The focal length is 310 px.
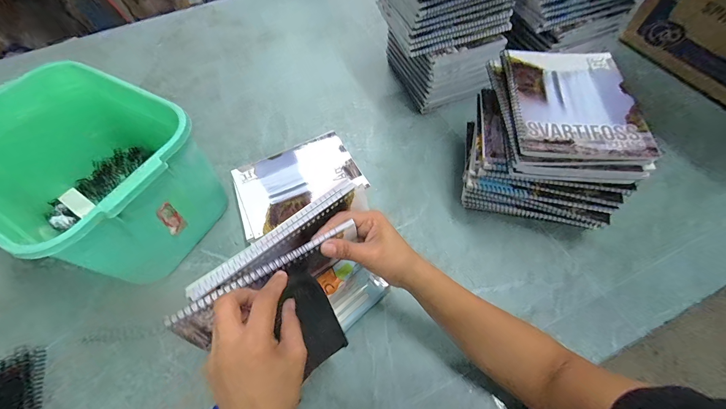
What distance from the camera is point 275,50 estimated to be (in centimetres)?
79.4

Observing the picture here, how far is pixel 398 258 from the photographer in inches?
12.69

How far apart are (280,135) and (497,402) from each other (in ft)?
1.886

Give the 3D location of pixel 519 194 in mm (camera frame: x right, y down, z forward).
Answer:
(227, -15, 449)

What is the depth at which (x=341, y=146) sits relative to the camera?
1.849 feet

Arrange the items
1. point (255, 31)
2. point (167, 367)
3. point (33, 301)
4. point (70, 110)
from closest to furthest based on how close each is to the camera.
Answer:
point (167, 367) < point (33, 301) < point (70, 110) < point (255, 31)

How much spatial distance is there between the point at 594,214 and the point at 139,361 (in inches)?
26.25

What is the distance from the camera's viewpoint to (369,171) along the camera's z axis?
0.577 m

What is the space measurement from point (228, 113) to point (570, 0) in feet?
2.303

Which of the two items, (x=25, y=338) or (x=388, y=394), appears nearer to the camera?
(x=388, y=394)

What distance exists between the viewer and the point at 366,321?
1.442ft

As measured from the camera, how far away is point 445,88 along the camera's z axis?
1.977ft

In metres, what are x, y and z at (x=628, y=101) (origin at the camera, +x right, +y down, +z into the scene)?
(0.341, -0.132, 0.396)

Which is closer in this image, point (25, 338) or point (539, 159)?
point (539, 159)

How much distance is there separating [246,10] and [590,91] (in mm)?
941

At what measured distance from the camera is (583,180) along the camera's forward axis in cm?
40.7

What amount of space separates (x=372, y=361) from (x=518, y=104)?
0.392 meters

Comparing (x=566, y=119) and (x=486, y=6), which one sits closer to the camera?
(x=566, y=119)

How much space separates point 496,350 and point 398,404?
148mm

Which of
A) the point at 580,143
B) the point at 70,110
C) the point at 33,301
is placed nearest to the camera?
the point at 580,143

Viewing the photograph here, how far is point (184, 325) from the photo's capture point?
290 mm

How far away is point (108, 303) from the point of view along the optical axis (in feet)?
1.564

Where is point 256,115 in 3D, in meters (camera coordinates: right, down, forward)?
(-0.229, -0.191, 0.664)
